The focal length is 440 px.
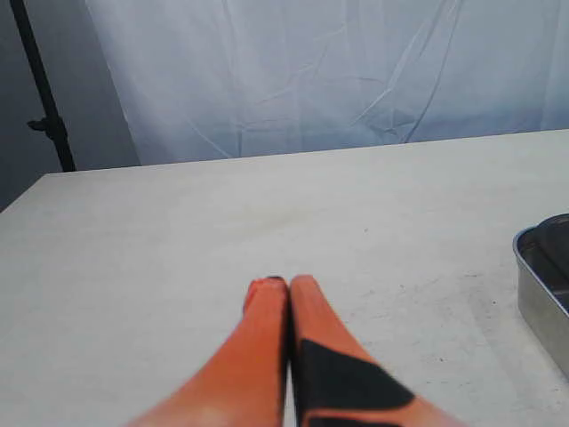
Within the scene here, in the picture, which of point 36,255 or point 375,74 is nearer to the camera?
point 36,255

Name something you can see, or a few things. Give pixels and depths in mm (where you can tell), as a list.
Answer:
- lunch box (543, 284)
- dark stand pole (39, 89): 701 mm

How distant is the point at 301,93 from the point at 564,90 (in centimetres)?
41.1

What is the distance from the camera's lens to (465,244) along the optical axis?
1.454 ft

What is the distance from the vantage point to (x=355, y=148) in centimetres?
75.0

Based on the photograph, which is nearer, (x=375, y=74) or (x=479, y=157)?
(x=479, y=157)

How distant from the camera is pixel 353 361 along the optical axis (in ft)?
0.250

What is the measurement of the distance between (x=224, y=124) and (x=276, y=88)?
0.108m

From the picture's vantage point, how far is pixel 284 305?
9.8 cm

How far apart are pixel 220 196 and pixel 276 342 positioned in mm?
508

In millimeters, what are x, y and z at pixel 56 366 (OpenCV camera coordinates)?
(-184, 140, 360)

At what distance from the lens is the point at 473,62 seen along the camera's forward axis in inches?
26.62

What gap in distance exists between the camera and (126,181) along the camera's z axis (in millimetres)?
653

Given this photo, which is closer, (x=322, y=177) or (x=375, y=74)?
(x=322, y=177)

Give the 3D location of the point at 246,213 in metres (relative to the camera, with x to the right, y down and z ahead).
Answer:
(-0.045, 0.024, 0.537)

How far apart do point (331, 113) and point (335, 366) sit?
0.668 meters

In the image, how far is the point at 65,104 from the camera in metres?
0.739

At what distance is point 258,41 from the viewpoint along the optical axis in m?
0.669
